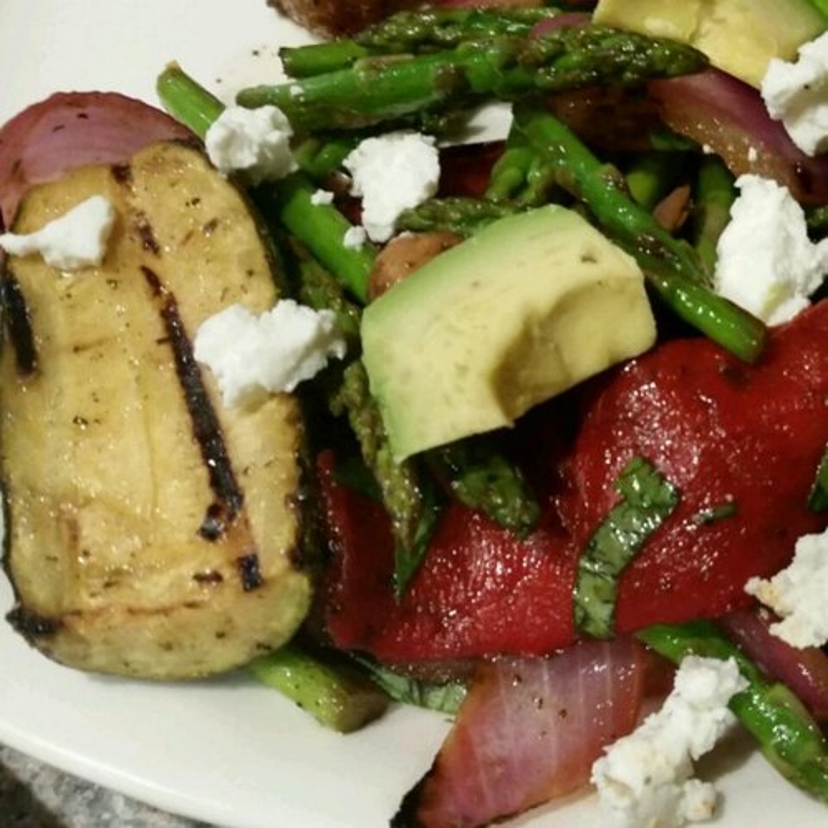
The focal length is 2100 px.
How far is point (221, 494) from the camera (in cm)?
44.2
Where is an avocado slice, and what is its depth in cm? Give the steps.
Pixel: (502, 328)
Opposite edges: (373, 391), (631, 259)
Apparent size = √((631 - 373)² + (391 - 259)²) = 290 px
Actual size ≈ 5.9 cm
Depth = focal length × actual size / apparent size = 2100 × 5.9 / 290 = 42.7 cm
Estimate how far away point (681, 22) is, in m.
0.470
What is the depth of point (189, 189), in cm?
46.2
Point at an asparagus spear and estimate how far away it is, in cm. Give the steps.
Pixel: (474, 77)
Opposite edges: (242, 103), (699, 53)
Apparent size = √((699 - 242)² + (103 - 53)²) = 460 px
Actual size ≈ 10.6 cm
Depth = focal length × actual size / apparent size = 2100 × 10.6 / 460 = 48.4 cm
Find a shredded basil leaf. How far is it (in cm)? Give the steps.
Pixel: (620, 543)
Opposite edges: (580, 631), (653, 467)
Apparent size = √((653 - 580)² + (631 - 467)²) = 180 px
Actual size ≈ 3.7 cm
Depth = focal length × actual size / apparent size = 2100 × 3.7 / 180 = 43.2 cm
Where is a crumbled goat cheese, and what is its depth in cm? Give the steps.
Pixel: (267, 348)
Opposite edges: (196, 358), (341, 336)
Apparent size = √((341 - 196)² + (358 - 336)²) = 147 px
Actual size ≈ 3.1 cm
Depth = focal length × actual size / apparent size = 2100 × 3.1 / 147 = 44.3 cm
